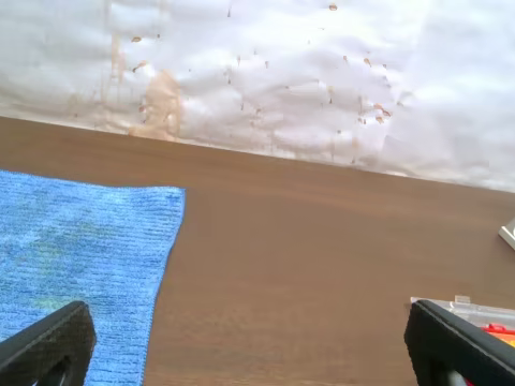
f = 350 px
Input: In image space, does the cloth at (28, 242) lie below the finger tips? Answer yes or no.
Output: No.
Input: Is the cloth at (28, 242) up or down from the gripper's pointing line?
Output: Move the gripper down.
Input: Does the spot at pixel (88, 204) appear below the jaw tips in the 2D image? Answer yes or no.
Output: No.
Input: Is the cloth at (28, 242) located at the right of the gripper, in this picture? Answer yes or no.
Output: no
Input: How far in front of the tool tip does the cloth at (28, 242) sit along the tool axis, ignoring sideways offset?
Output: About 7.9 inches along the axis.
